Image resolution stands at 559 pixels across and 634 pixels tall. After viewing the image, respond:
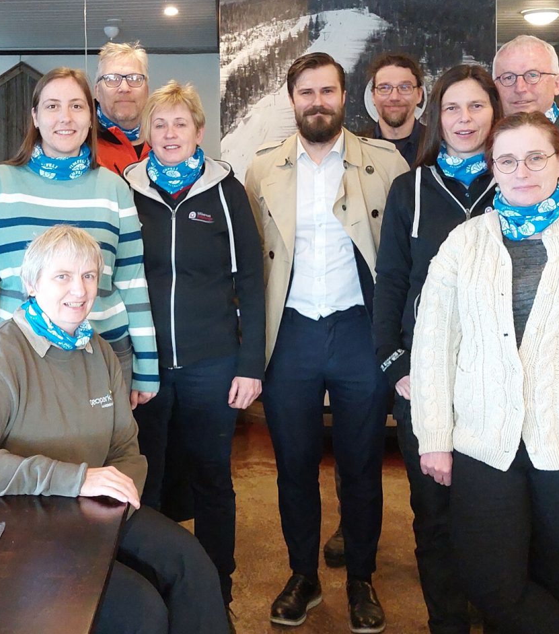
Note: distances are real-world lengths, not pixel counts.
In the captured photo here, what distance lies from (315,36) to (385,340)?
319 centimetres

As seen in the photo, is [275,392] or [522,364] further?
[275,392]

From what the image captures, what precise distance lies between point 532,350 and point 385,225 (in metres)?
0.61

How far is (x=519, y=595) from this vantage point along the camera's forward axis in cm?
177

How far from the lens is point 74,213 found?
2062 mm

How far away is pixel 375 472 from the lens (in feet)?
7.97

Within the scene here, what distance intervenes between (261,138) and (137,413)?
9.85 feet

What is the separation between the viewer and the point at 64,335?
1.69 meters

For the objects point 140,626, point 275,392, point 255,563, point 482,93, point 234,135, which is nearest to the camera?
point 140,626

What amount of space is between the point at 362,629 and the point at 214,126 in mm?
5969

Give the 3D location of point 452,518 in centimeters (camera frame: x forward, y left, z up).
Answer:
(186, -42, -49)

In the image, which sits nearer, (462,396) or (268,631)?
(462,396)

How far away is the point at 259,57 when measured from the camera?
487 cm

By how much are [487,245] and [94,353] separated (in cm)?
94

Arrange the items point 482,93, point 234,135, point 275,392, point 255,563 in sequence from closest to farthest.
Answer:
point 482,93 → point 275,392 → point 255,563 → point 234,135

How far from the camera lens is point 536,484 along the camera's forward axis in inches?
68.4

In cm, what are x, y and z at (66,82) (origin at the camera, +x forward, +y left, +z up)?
(207, 57, 63)

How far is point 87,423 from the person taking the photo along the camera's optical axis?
170 cm

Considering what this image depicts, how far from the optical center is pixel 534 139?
5.57 feet

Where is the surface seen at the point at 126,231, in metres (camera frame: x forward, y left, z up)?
(2.13, 0.42, 0.24)

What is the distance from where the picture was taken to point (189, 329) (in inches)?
87.2

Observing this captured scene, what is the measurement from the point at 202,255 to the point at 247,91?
9.69 ft

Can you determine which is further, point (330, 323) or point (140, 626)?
point (330, 323)
